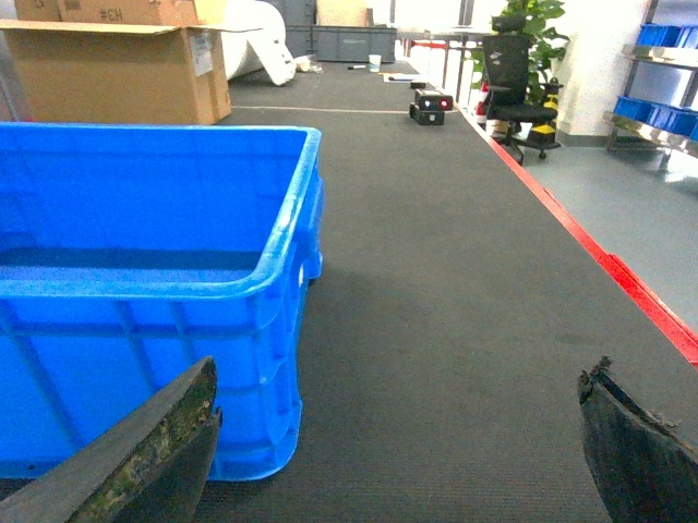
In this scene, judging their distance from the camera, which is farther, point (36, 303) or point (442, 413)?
point (442, 413)

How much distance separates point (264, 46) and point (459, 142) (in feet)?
3.447

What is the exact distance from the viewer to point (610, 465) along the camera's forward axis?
0.289 ft

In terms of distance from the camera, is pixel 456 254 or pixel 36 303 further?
pixel 456 254

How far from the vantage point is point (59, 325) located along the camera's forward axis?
0.730 feet

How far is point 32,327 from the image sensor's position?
0.223 m

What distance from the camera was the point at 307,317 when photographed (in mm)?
464

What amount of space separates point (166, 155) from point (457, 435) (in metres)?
0.413

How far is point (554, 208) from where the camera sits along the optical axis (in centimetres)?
74.7

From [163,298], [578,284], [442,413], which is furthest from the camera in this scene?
[578,284]

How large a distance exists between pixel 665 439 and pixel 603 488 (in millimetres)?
24

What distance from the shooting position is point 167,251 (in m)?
0.552

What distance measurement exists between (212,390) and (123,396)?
19.1 cm

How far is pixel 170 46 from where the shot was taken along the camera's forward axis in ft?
3.343

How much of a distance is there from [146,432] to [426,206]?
707mm

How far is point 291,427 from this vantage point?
12.20 inches

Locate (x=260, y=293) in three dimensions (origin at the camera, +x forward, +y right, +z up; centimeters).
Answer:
(22.2, -5.0, -1.2)

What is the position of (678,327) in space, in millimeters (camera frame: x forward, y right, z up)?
(471, 348, -62)

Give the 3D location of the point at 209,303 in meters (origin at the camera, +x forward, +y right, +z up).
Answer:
(0.217, -0.074, -0.016)

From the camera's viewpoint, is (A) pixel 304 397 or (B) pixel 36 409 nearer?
(B) pixel 36 409

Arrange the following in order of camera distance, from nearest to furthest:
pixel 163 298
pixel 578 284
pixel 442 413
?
pixel 163 298
pixel 442 413
pixel 578 284

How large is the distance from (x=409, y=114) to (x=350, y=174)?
1.843ft

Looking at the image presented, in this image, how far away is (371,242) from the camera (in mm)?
623
